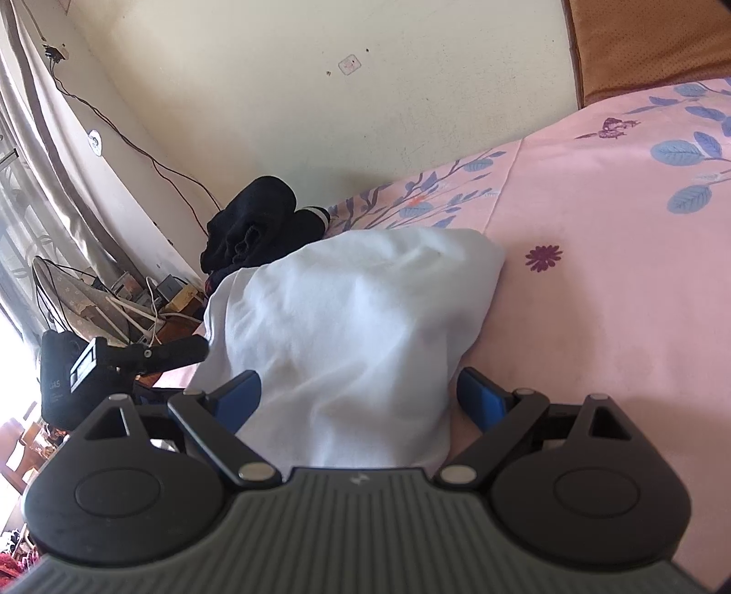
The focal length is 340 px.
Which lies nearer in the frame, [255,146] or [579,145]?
[579,145]

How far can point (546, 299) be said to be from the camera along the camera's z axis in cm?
15.5

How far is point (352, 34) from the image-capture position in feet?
1.230

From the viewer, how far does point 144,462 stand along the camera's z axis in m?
0.052

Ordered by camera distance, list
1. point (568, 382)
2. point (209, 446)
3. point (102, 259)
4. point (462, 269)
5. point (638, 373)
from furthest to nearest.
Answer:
1. point (102, 259)
2. point (462, 269)
3. point (568, 382)
4. point (638, 373)
5. point (209, 446)

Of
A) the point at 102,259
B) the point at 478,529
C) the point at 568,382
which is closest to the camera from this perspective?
the point at 478,529

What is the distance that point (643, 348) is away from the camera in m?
0.097

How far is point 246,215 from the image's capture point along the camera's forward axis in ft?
1.489

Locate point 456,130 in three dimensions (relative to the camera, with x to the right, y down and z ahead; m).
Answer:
(0.141, -0.225, 0.419)

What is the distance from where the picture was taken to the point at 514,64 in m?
0.312

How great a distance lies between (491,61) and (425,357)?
395mm

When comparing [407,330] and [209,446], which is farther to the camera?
[407,330]

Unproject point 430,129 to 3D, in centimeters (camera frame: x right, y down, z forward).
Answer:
(10.7, -23.4, 43.7)

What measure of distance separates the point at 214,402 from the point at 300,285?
0.106m

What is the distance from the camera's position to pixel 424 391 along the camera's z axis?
0.122m

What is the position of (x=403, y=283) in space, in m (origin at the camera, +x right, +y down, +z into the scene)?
(0.022, -0.004, 0.154)

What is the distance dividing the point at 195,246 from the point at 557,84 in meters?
0.811

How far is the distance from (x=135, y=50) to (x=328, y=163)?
22.73 inches

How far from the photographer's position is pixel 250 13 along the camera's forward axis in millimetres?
393

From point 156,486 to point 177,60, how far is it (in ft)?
2.506

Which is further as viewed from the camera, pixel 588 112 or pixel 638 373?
pixel 588 112

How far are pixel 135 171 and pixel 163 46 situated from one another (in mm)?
318

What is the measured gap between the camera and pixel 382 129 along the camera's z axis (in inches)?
18.58
